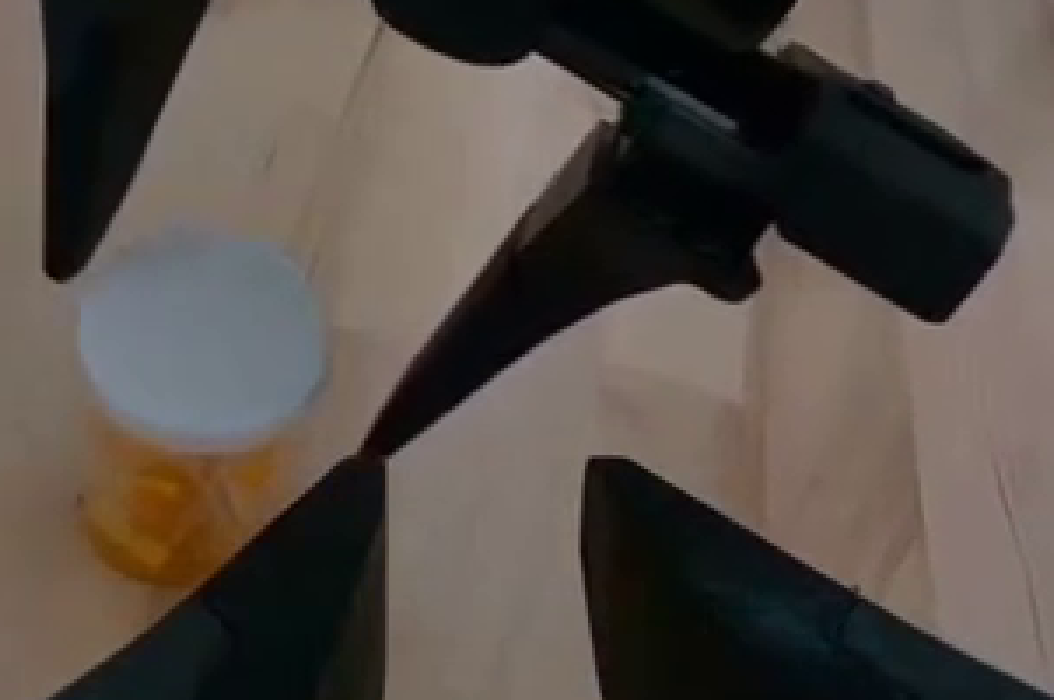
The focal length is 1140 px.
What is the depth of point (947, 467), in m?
0.315
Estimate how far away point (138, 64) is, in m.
0.192
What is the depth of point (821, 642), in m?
0.069
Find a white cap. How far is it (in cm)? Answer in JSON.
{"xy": [197, 309], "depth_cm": 20.4}
